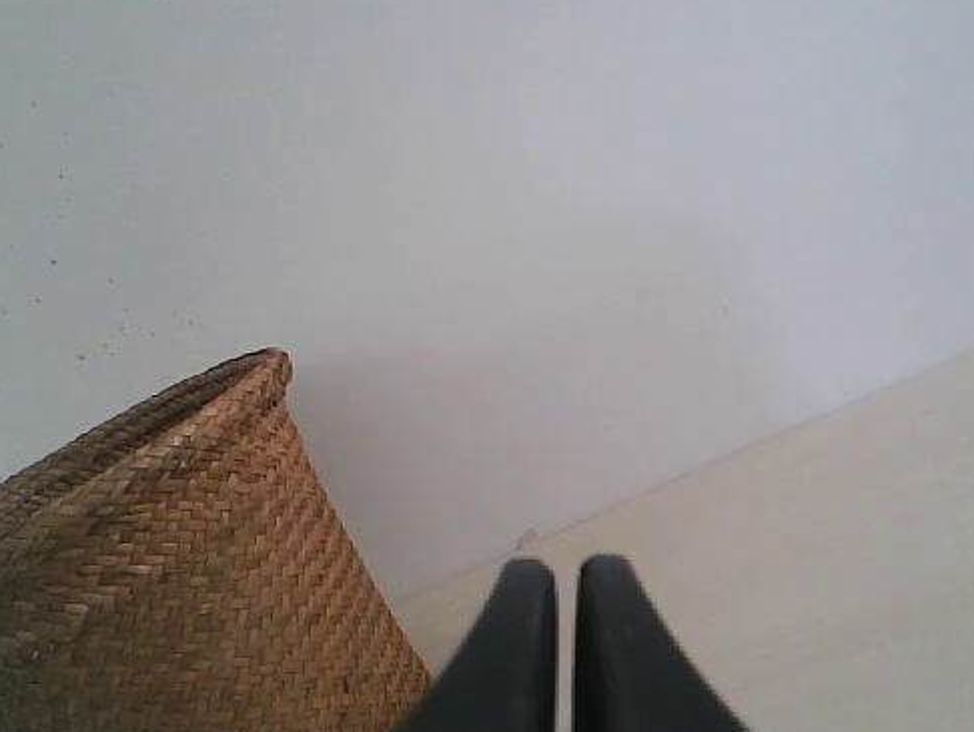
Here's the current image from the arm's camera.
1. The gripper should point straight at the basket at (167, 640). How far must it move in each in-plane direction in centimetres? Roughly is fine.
Just 19 cm left and 22 cm down.
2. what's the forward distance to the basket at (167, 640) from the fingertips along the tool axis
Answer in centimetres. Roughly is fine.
About 30 cm along the axis.
